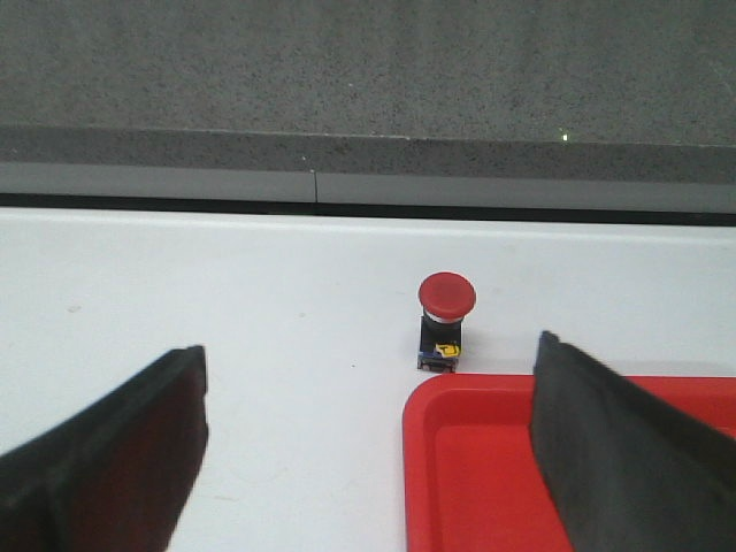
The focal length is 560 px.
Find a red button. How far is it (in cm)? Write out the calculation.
Location: (445, 292)
Edge pixels: (419, 296), (475, 296)
Size in pixels = 475 − 419 = 56 px
True size ≈ 3.8 cm
Depth = focal length × true size / size in pixels = 560 × 3.8 / 56 = 38.0 cm
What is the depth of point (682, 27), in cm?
60.8
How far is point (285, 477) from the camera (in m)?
0.367
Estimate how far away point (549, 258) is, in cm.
50.4
